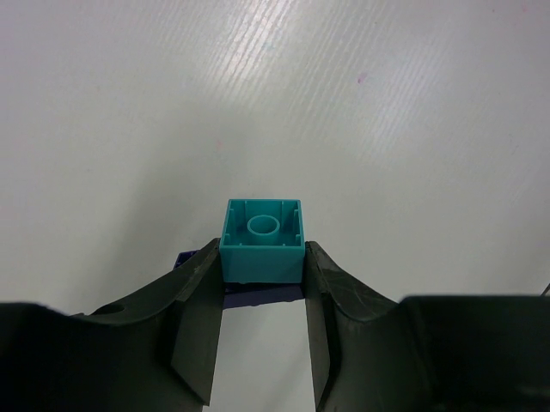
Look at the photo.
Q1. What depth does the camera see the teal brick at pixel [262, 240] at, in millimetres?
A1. 131

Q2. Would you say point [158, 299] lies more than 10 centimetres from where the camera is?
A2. no

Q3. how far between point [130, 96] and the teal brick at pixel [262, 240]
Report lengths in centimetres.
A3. 15

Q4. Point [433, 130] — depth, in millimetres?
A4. 254

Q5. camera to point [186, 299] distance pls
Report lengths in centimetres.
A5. 8

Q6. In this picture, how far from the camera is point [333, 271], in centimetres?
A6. 10

